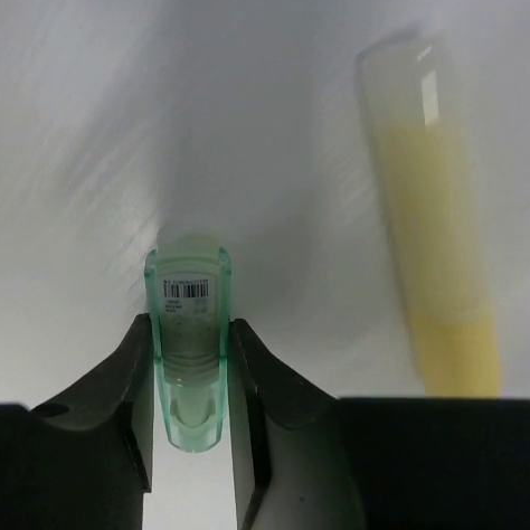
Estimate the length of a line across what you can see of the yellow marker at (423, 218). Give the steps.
Physical size ≈ 2.6 cm
Opposite edges: (386, 226), (476, 209)
Apparent size = √((476 − 386)² + (226 − 209)²) = 92 px
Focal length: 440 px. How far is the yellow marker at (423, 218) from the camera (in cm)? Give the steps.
Depth = focal length × physical size / apparent size = 440 × 2.6 / 92 = 12.4 cm
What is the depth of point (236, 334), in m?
0.13
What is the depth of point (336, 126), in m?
0.12
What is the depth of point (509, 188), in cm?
12.5
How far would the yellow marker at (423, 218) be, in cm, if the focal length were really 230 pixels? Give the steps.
Depth = focal length × physical size / apparent size = 230 × 2.6 / 92 = 6.5 cm
